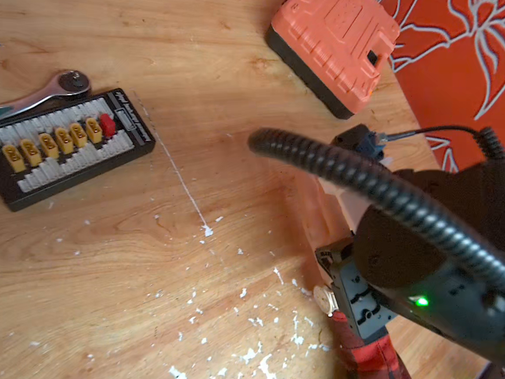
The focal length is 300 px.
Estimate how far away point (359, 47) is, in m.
0.490
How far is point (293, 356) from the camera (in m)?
0.337
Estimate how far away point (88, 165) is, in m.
0.279
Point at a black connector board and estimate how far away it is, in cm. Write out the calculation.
Location: (41, 151)
Edges: (45, 109), (77, 183)
Apparent size = sqrt((77 - 45)**2 + (183 - 109)**2) = 81 px
True size ~ 7.1 cm
Depth = focal length * true size / apparent size = 300 * 7.1 / 81 = 26.3 cm
